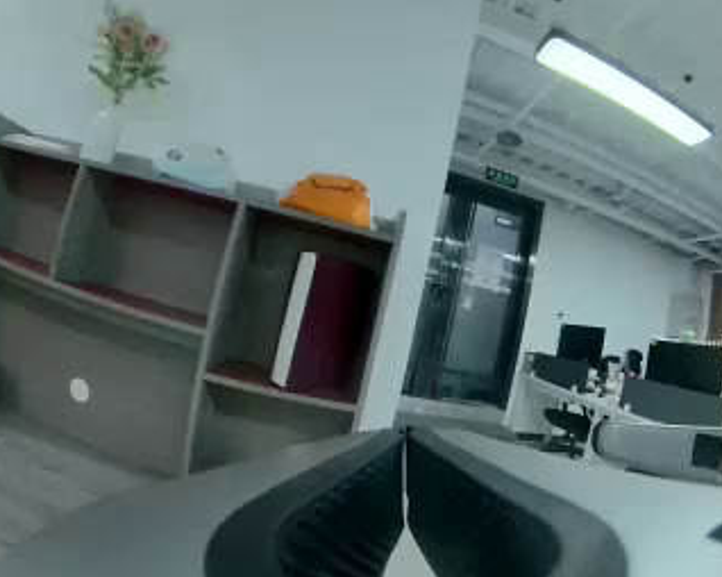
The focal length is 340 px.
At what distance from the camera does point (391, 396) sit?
2.192 ft

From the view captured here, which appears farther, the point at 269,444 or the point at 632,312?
the point at 632,312

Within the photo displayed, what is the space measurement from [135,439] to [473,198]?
11.501 feet

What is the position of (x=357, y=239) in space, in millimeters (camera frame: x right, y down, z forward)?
(-7, -85, 593)

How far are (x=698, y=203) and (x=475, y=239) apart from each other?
7.953ft

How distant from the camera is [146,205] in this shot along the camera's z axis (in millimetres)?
630

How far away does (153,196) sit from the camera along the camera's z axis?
631 millimetres

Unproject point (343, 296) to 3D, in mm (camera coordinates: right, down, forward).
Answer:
(-29, 14, 580)

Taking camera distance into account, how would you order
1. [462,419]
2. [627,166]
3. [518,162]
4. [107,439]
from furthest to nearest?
[462,419], [518,162], [627,166], [107,439]

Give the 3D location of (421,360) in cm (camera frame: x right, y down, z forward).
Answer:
(60.3, 73.9, 344.0)

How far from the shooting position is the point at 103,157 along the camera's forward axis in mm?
560

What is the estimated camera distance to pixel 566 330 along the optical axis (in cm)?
273.9

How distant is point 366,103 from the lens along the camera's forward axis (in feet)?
2.20

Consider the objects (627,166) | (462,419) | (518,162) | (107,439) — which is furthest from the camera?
(462,419)

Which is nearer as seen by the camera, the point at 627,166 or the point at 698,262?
the point at 627,166

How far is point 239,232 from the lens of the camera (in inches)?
21.24

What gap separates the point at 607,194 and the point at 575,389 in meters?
2.17

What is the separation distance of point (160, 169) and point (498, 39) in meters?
1.93

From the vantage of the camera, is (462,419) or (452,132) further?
(462,419)

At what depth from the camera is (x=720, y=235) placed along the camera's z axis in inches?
102.69

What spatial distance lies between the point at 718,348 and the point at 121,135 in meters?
2.73

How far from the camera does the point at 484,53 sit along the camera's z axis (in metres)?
1.83

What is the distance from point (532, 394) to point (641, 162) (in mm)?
2509
